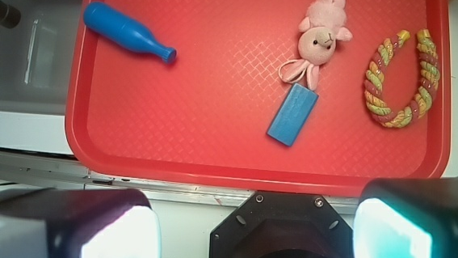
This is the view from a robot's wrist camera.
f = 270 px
Query: Looking at this photo, what's the depth of the blue bottle at <117, 27>, in cm?
Result: 31.0 centimeters
Query: Tell me the width of the blue bottle at <117, 27> in the real world. In cm, please.
Result: 3.4 centimeters
Query: What is the length of the blue bottle at <117, 27> at its widest or tallest, whichever is longer, in cm?
Result: 12.5 centimeters
